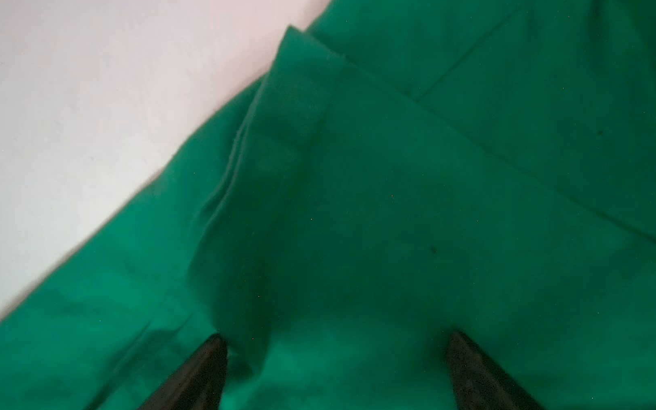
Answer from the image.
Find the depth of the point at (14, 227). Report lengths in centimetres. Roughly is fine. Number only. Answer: 14
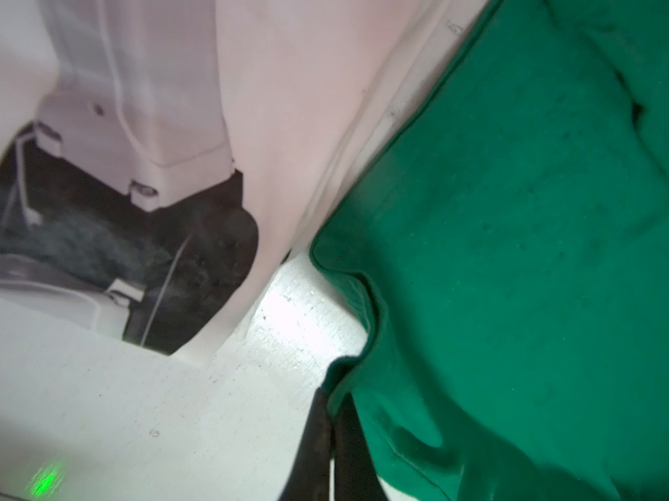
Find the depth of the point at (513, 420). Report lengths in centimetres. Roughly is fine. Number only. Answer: 20
